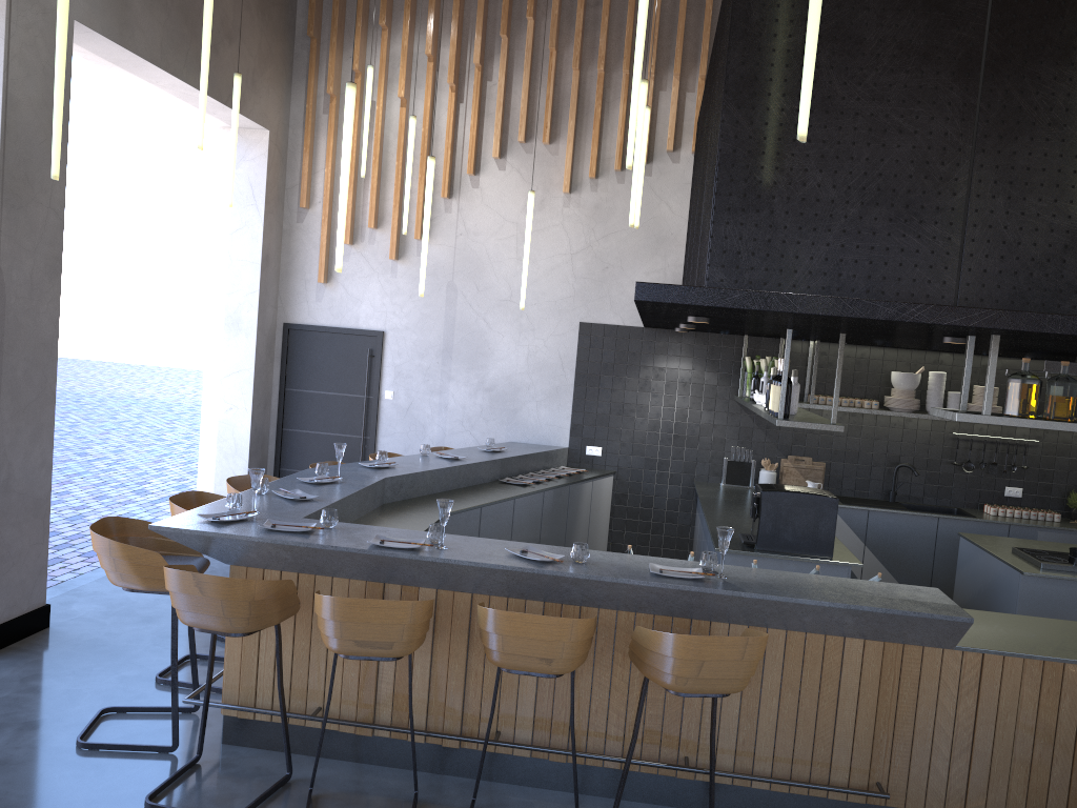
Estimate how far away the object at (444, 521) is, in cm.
435.6
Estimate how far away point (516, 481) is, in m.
7.596
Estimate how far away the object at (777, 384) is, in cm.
611.8
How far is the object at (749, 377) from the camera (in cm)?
834.0
